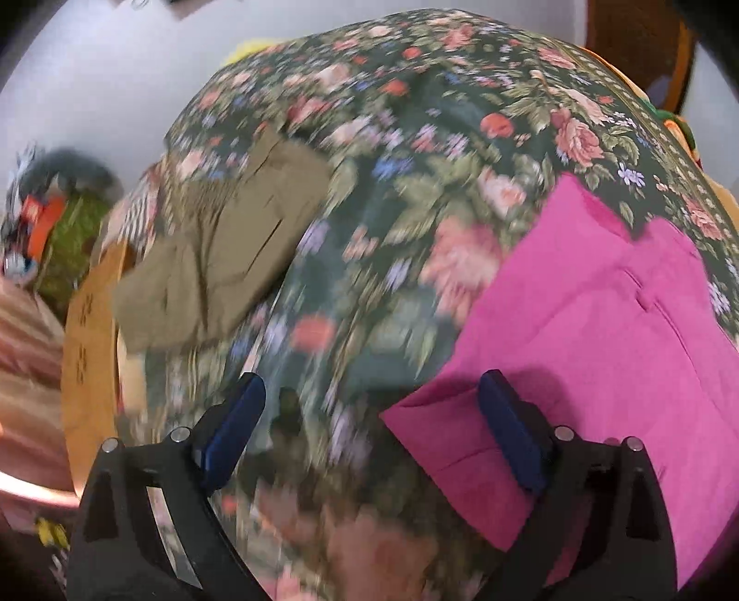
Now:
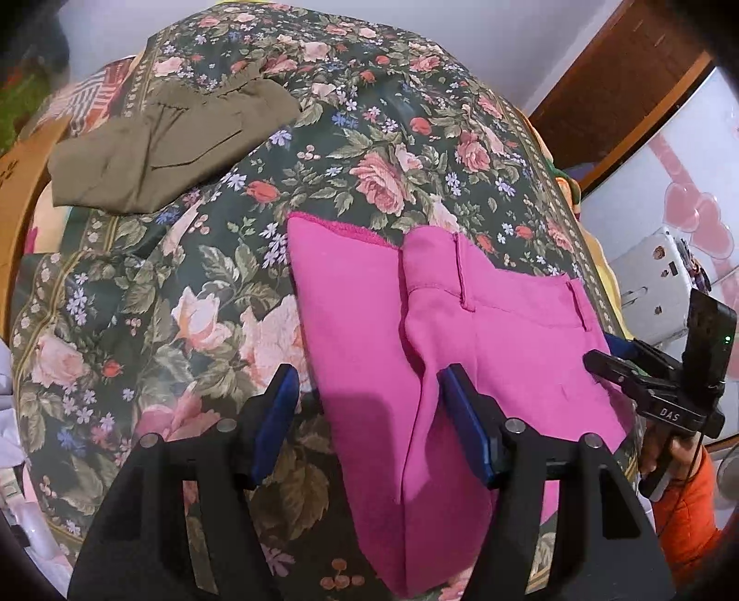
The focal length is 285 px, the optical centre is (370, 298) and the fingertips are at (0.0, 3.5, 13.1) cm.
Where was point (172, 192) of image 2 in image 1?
[238, 313]
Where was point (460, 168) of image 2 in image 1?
[570, 170]
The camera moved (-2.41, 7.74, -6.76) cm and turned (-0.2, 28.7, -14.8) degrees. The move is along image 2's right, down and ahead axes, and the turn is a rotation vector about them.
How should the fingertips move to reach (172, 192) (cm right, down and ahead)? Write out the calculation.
In image 1: (238, 313)
Lens distortion: too large to triangulate
Estimated depth ≈ 22.3 cm
Right of the camera ≈ -20.2 cm
Down from the camera ≈ -10.8 cm
Offset = (right, down, depth) − fingertips = (-20.2, -10.8, 22.3) − (0.0, 3.5, 13.1) = (-20.2, -14.3, 9.2) cm
Would closing now pinch that exact spot? no
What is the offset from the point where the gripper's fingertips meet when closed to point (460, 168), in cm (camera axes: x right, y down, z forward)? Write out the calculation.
In image 1: (570, 170)
Lens distortion: too large to triangulate
Estimated depth ≈ 27.8 cm
Right of the camera ≈ 9.8 cm
Down from the camera ≈ -14.3 cm
Offset = (right, down, depth) − fingertips = (9.8, -14.3, 27.8) − (0.0, 3.5, 13.1) = (9.8, -17.8, 14.7) cm
Would closing now pinch that exact spot? no
